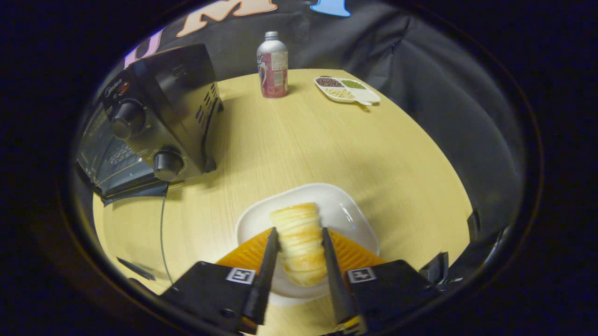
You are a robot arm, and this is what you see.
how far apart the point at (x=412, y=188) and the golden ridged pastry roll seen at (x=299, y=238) The estimated distance from the golden ridged pastry roll seen at (x=299, y=238) to the point at (x=412, y=188) is 19.0 cm.
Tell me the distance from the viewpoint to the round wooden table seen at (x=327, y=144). The distance between the lens and the round wooden table seen at (x=327, y=144) is 23.1 cm.
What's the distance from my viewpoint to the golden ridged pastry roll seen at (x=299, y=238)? The z-distance from the camera to the golden ridged pastry roll seen at (x=299, y=238) is 12.9 cm.
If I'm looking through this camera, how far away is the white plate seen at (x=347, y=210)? From where the picture was taken, the white plate seen at (x=347, y=210) is about 16.9 cm away.
